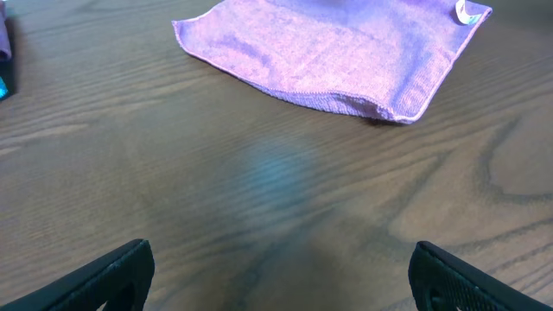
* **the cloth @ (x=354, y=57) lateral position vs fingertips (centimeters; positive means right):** 8.1
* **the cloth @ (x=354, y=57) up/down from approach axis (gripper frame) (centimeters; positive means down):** -3.5
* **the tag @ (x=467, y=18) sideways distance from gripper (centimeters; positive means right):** 22.3
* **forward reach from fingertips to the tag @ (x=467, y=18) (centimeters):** 29.6
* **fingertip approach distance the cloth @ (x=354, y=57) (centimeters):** 24.3
